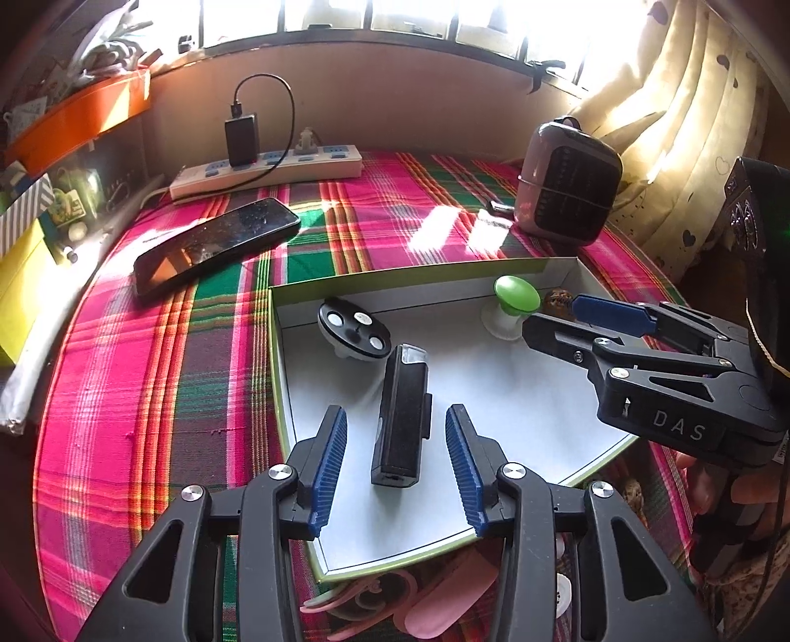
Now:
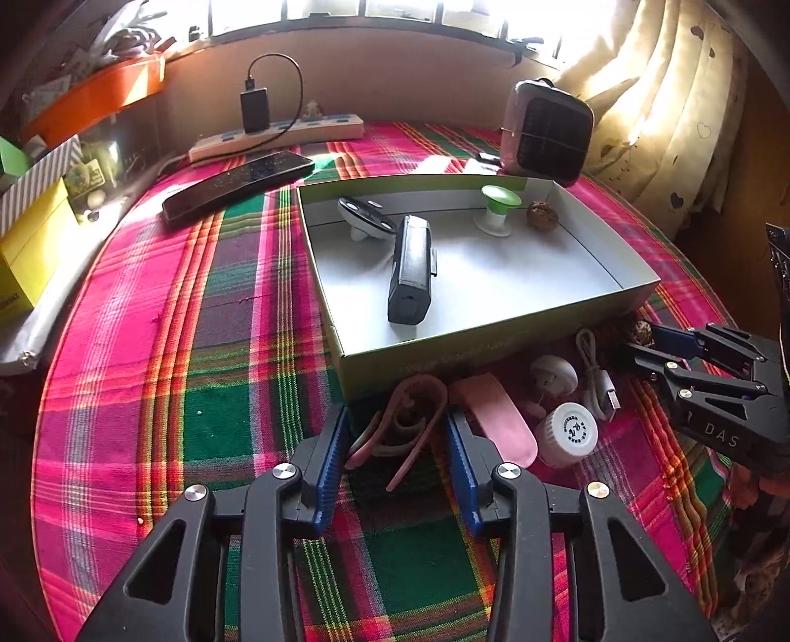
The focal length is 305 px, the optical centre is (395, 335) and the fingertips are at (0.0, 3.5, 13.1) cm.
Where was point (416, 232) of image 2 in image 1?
[410, 373]
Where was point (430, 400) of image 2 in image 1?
[399, 586]
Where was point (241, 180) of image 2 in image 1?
[216, 242]
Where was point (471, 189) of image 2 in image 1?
[482, 278]
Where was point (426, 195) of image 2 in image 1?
[428, 288]
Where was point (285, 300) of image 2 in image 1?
[260, 440]
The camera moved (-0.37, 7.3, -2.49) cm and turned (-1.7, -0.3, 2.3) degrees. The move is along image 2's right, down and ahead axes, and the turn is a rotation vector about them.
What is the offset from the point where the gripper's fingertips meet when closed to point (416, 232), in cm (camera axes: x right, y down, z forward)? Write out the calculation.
In image 1: (410, 373)
Lens distortion: small
With the camera's turn undone = (410, 373) rotated by (1.7, 0.3, -2.3) degrees = (413, 363)
Shift in y = 363 - 232 = 131 px
Pixels from centre = 363 - 335 = 28 px
Depth = (focal length * move down - pixels from centre * move ahead) / shift = (305 * 7.3 - 28 * (-2.49)) / 131 = (2226.5 - (-69.72)) / 131 = 2296.22 / 131 = 17.5 cm
Right of the camera ≈ 1.3 cm
Down from the camera ≈ -6.2 cm
From the fingertips = (right, down, depth) - fingertips = (1.3, -6.2, 17.5) - (0.0, 3.5, 13.1) = (1.3, -9.7, 4.4) cm
Is that point where the fingertips would close? no
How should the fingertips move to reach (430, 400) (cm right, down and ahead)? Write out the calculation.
In image 1: (399, 586)
Lens distortion: too large to triangulate
Depth by eye ≈ 12.0 cm
Right of the camera = (x - centre x) * depth / focal length = (430 - 395) * 12.0 / 305 = 1.4 cm
Down from the camera = (y - centre y) * depth / focal length = (400 - 335) * 12.0 / 305 = 2.6 cm
From the fingertips = (right, down, depth) - fingertips = (1.4, 2.6, 12.0) - (0.0, 3.5, 13.1) = (1.4, -0.9, -1.1) cm
Is that point where the fingertips would close? maybe
